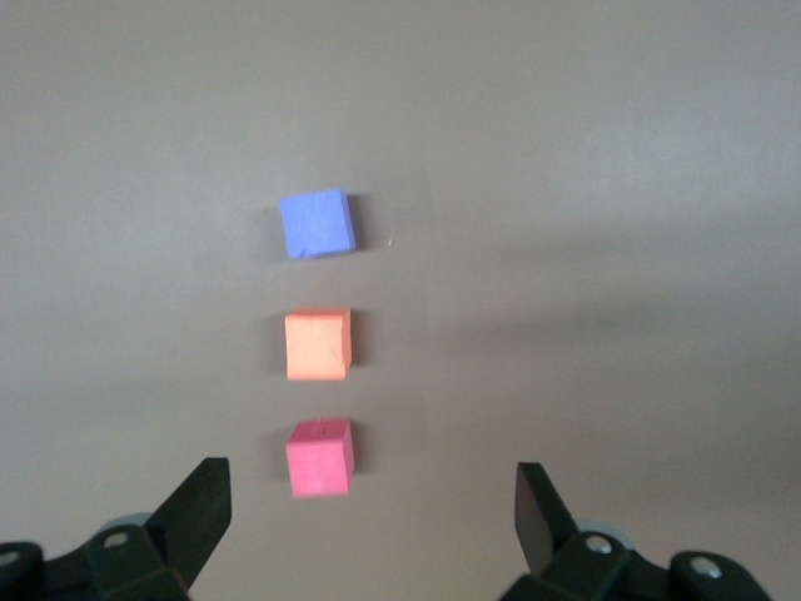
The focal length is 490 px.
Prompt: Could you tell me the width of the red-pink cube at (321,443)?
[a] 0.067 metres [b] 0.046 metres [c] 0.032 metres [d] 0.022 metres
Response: a

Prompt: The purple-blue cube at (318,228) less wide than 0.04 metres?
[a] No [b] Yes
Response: a

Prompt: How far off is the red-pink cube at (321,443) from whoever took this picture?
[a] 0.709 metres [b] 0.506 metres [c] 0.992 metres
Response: b

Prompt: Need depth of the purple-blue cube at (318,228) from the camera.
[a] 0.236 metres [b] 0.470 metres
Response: b

